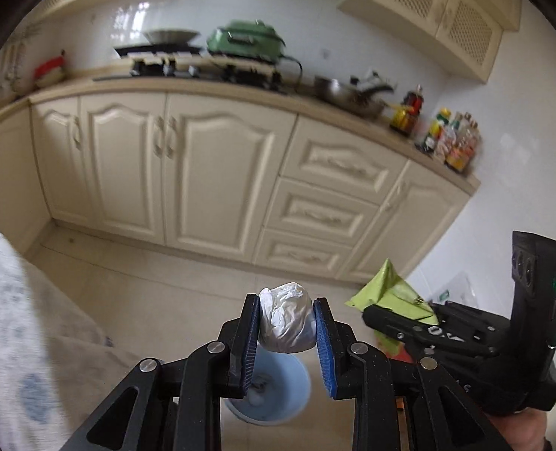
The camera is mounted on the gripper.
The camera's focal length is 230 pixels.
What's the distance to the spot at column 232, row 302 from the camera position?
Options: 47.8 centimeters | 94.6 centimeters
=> 94.6 centimeters
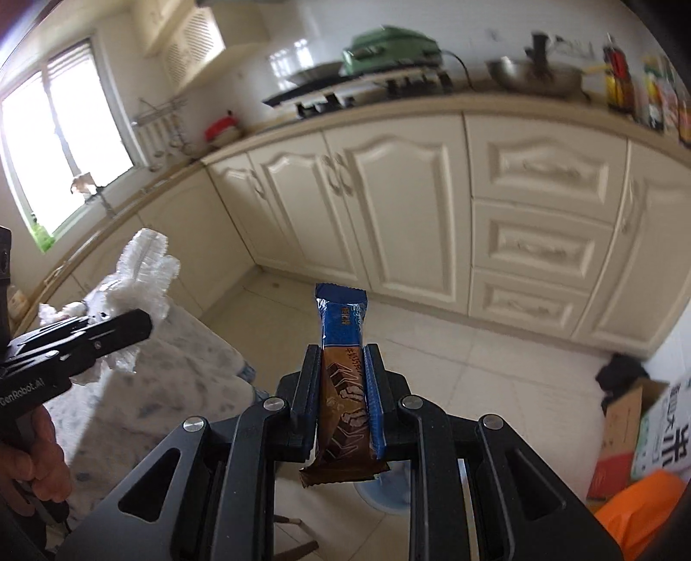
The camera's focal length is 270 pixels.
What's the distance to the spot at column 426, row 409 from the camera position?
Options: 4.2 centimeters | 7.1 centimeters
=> 7.1 centimeters
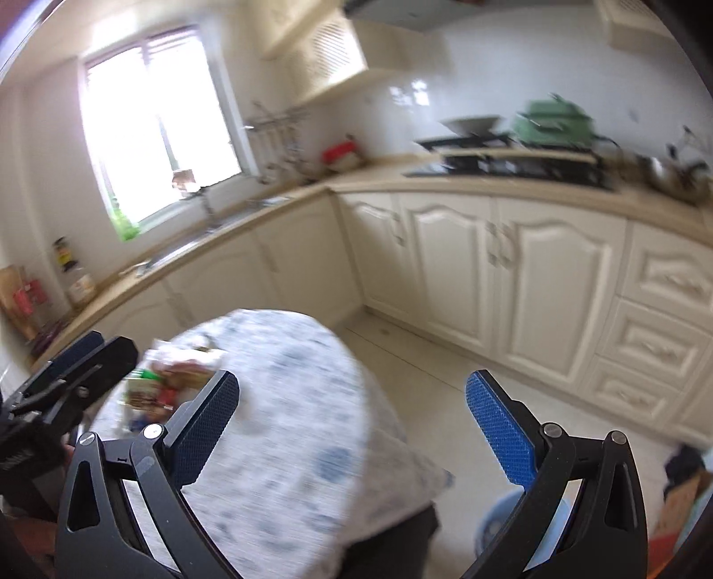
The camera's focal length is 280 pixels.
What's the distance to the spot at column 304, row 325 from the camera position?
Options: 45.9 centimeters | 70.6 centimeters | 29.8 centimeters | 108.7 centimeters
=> 45.9 centimeters
